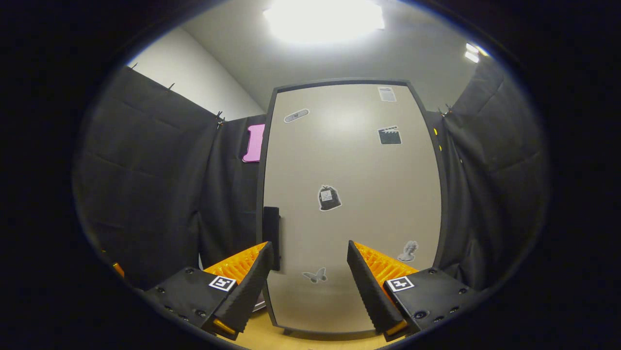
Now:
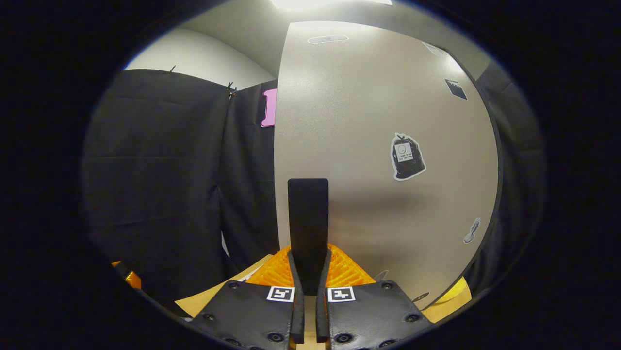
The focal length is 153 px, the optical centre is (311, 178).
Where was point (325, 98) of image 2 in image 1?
[281, 155]
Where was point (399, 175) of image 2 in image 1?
[322, 208]
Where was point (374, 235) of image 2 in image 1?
[308, 250]
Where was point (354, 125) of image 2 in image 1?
[296, 175]
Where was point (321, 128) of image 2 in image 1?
[275, 176]
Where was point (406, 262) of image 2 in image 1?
[338, 274]
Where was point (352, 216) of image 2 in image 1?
[291, 236]
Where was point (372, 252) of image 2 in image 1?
[308, 263]
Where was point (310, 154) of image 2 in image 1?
[267, 193]
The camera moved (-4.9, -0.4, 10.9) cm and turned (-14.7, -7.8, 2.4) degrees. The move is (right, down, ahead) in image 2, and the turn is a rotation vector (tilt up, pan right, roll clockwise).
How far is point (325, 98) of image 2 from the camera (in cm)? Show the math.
Match in image 1: (281, 155)
Lens distortion: too large to triangulate
Depth by eye ≈ 20.0 cm
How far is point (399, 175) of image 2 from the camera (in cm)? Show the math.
Match in image 1: (322, 208)
Lens distortion: too large to triangulate
Depth by eye ≈ 17.5 cm
